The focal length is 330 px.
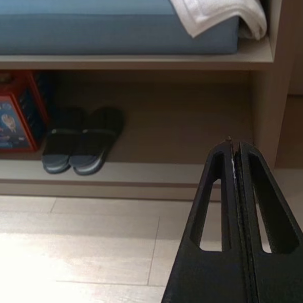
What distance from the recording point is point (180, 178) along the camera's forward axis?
0.902 m

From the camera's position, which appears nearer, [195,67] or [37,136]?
[195,67]

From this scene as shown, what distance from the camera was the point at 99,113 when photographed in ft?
3.640

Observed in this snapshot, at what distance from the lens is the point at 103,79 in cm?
128.0

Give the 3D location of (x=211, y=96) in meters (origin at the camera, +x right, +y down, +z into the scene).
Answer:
(0.212, -0.193, 1.150)

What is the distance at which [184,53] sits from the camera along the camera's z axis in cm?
66.3

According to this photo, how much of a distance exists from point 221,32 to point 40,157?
650mm

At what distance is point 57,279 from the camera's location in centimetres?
82.0

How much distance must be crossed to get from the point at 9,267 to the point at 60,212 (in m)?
0.182

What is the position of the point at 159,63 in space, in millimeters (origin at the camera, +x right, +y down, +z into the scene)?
(17, -170, 655)

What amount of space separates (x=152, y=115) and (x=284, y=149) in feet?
1.453

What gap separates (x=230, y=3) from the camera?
594mm

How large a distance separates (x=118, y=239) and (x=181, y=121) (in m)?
0.421

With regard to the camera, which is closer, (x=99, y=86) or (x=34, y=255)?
(x=34, y=255)

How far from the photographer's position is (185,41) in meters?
0.647

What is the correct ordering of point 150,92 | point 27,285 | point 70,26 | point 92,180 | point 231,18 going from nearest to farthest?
point 231,18 → point 70,26 → point 27,285 → point 92,180 → point 150,92

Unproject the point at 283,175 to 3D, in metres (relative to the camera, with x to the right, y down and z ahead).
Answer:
(0.392, 0.069, 0.945)

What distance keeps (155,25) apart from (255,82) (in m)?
0.425

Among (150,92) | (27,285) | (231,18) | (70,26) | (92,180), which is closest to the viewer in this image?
(231,18)

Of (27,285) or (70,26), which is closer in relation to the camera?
(70,26)

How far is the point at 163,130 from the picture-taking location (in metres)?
1.055

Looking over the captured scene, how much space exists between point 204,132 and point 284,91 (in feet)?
1.283

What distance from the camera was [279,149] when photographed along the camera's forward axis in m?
1.017
